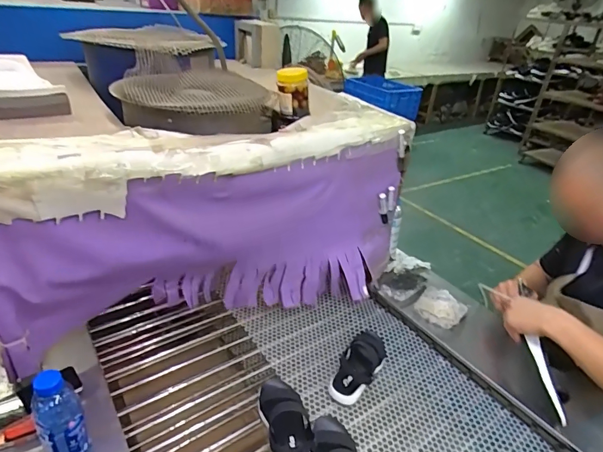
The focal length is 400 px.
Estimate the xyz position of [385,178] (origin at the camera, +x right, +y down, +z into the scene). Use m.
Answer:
(0.228, -0.130, 1.082)

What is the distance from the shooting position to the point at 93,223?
2.401 feet

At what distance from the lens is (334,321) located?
3.735 feet

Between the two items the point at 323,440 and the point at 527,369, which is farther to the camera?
the point at 527,369

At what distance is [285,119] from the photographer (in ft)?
3.343

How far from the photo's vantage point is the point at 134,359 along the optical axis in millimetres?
1112

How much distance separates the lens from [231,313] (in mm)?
1121

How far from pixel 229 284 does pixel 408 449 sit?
22.08 inches

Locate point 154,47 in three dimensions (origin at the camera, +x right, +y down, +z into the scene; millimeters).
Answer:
(-456, -553, 1230)

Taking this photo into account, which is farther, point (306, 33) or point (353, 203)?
point (306, 33)

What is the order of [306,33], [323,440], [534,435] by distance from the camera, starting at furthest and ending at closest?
[306,33], [534,435], [323,440]

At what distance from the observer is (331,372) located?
3.243 feet

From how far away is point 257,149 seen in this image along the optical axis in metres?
0.825

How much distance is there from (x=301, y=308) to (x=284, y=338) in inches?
4.02

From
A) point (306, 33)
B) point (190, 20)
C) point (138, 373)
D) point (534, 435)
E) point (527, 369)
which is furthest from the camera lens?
point (306, 33)

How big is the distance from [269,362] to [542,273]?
86.2 centimetres

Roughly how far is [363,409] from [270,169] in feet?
1.912

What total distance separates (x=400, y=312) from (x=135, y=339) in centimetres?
76.3

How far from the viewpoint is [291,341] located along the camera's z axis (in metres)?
1.066

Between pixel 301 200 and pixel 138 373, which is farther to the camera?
pixel 138 373

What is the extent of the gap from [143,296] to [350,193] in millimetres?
651

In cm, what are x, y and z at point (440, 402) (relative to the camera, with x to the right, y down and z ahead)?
(33.2, 42.3, 94.8)

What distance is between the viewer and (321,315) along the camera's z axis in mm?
1140
